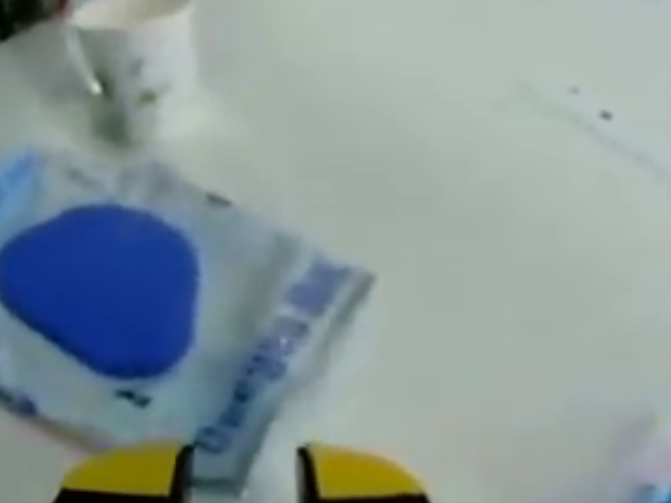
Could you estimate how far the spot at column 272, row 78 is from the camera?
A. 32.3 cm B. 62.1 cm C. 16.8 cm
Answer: A. 32.3 cm
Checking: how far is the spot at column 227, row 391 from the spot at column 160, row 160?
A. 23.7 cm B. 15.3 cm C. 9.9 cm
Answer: B. 15.3 cm
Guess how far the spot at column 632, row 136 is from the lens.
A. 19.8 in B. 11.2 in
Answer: B. 11.2 in
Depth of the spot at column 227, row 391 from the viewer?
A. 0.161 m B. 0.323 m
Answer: A. 0.161 m
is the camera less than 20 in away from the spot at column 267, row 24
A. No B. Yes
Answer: B. Yes
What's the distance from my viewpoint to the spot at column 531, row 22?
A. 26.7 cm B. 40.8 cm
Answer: B. 40.8 cm
